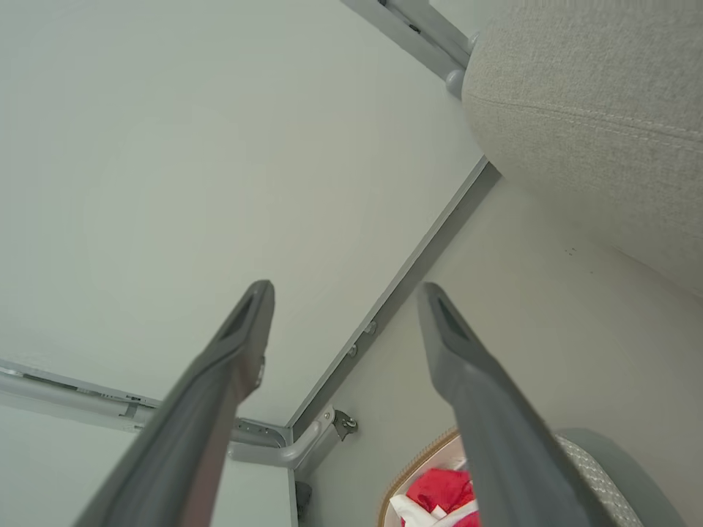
Q: Estimate the distance from the camera to the point at (331, 506).
A: approx. 843 millimetres
Q: Measure how far the point at (165, 118) and the point at (78, 21) are from each other.
A: approx. 179 millimetres
Q: Estimate the distance from the camera to the point at (165, 118).
A: approx. 599 millimetres
Q: What's the range from the camera to the point at (614, 165)?
A: approx. 242 millimetres
Q: Is it the case that the point at (493, 20) is closer to the camera than the point at (78, 21)? Return a boolean.
A: true
